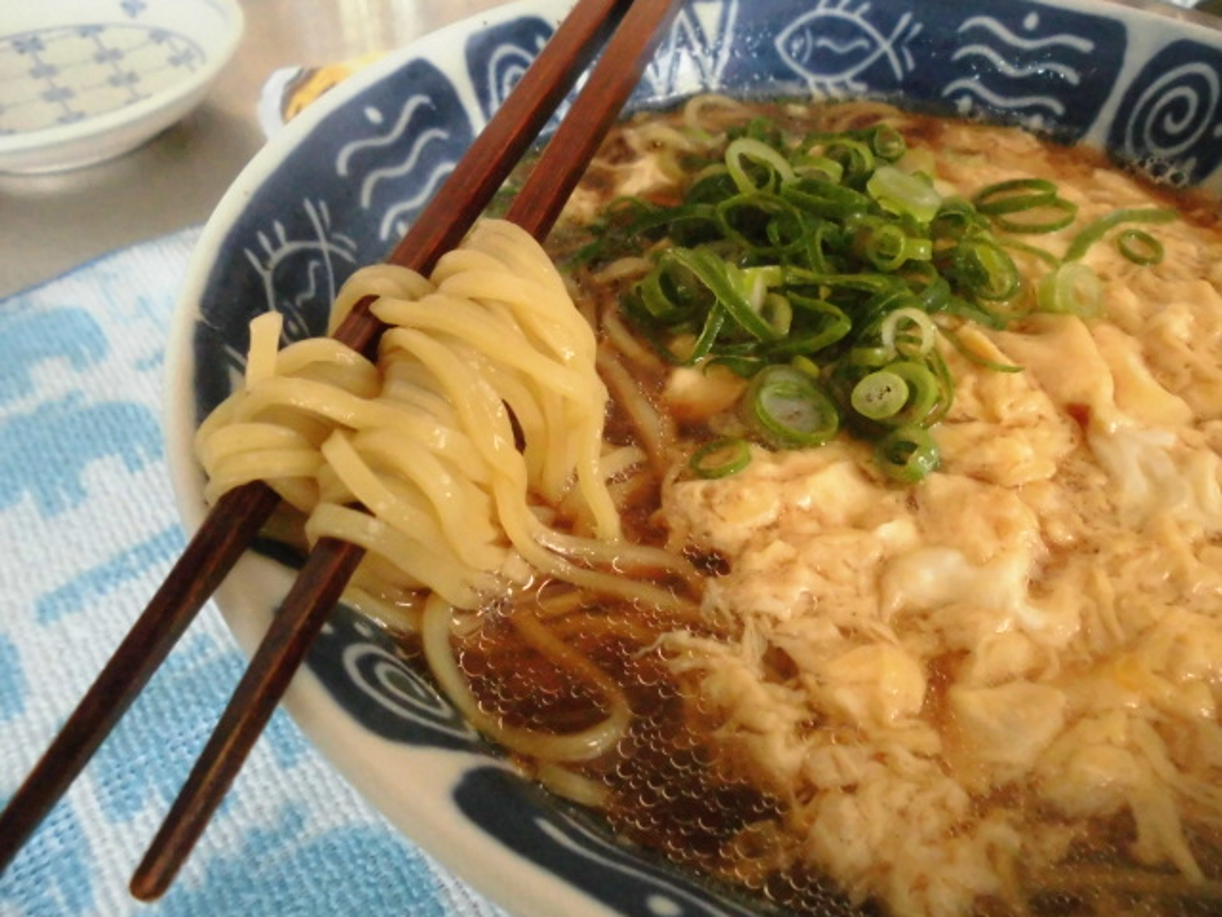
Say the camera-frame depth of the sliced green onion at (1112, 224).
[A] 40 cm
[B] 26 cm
B

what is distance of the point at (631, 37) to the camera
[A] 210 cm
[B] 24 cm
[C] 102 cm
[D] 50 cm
B

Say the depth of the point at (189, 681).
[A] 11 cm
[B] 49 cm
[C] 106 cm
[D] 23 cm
D

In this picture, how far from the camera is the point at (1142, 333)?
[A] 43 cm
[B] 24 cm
B

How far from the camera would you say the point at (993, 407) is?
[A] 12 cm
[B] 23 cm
B

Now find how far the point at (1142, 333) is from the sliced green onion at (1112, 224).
3 cm

